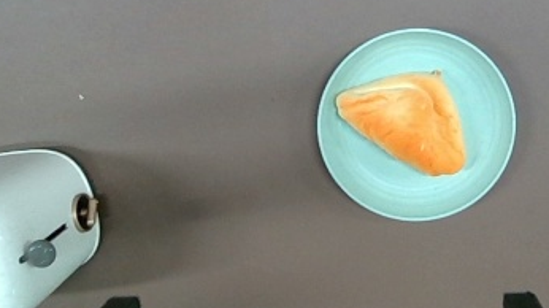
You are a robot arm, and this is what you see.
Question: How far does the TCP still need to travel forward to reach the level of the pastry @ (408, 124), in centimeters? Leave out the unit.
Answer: 43.6

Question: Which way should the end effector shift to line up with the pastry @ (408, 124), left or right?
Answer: right

